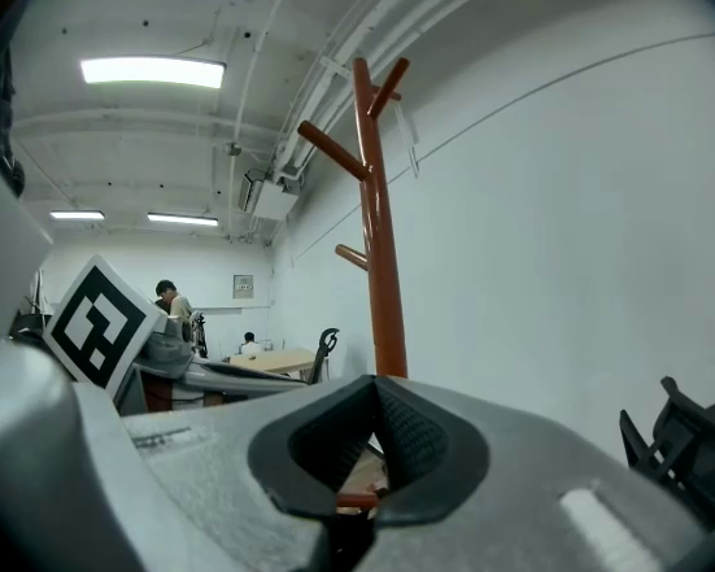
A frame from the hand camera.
From the viewpoint of this photo, the surface at <256, 275> is 4.62 m away.
Between the surface at <541, 192> and the surface at <234, 218>, the greater distance from the camera belongs to the surface at <234, 218>.
The straight-line distance between the surface at <231, 186> and the surface at <234, 218> is 1.52 m.
From the camera's viewpoint, the closer of the surface at <310, 286> and the surface at <445, 366> is the surface at <445, 366>.
